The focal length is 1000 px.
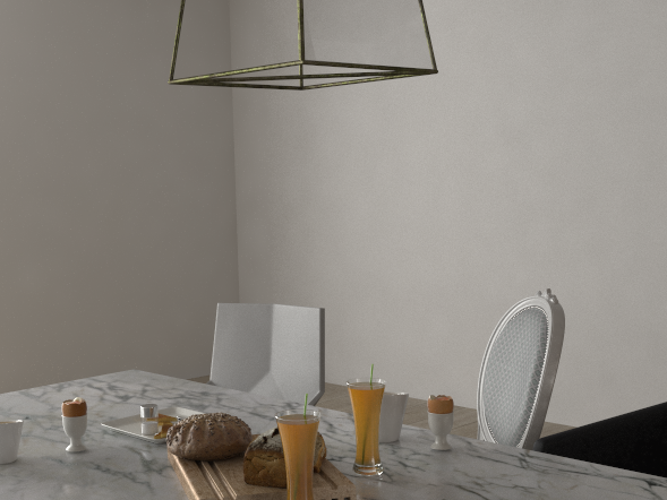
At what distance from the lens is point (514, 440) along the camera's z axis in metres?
2.30

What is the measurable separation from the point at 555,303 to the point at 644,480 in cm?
64

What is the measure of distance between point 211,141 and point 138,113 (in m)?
0.52

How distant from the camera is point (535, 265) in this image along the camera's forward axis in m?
4.48

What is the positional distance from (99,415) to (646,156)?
105 inches

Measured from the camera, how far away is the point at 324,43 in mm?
1438

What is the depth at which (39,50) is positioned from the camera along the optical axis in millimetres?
4816

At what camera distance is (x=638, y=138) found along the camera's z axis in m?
4.12

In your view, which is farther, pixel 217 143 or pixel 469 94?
pixel 217 143

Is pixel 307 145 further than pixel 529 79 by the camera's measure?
Yes

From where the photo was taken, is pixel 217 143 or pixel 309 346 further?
pixel 217 143

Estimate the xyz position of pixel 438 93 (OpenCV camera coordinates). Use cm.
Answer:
(49, -73, 476)

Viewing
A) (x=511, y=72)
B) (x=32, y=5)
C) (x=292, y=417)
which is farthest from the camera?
(x=32, y=5)

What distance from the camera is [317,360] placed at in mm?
2817

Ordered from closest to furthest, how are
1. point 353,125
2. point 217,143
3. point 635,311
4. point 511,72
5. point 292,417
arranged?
1. point 292,417
2. point 635,311
3. point 511,72
4. point 353,125
5. point 217,143

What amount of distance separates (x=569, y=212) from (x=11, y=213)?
2.57 metres

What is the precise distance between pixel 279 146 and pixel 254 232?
0.53 m

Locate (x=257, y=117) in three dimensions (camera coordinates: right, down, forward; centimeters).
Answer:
(-43, -74, 561)

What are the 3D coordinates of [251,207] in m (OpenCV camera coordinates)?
(-0.47, -0.24, 5.70)

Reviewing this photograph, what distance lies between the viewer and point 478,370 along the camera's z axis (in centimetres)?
472

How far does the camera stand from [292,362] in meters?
2.87

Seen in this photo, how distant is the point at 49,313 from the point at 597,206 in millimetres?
2625

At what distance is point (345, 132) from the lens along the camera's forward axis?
17.0 ft
